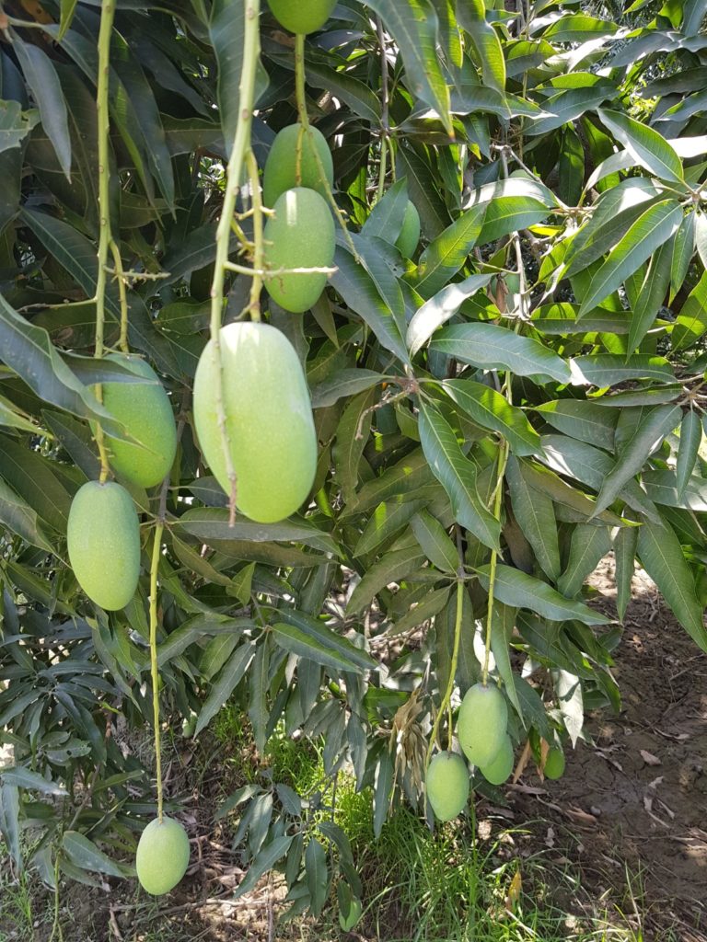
(1) Give me the longest visible dimension of the drooping stem at <153, 659>. Reply in plain English.
Solution: I make the drooping stem at <153, 659> about 0.243m.
(2) Tell me the actual length of the unripe mango at <259, 420>. Reply in plain English.
Solution: 0.115m, roughly.
(3) I'm curious how wide the drooping stem at <153, 659> is. Reply in plain English.
Solution: Somewhere near 0.005m.
(4) what is distance between the unripe mango at <259, 420> and the drooping stem at <153, 659>
Reply in plain English.
Solution: Around 0.336m, point to point.
(5) gripper aperture needed for the unripe mango at <259, 420>? Reply in plain English.
Solution: I'd put it at 0.066m.
